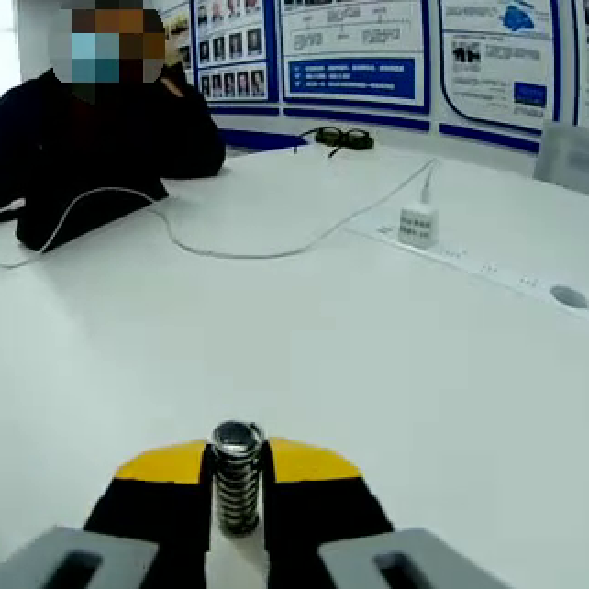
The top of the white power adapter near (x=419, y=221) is 1.6 inches above the table.
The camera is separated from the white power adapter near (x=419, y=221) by 13.7 inches.
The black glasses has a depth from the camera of 36.5 inches.
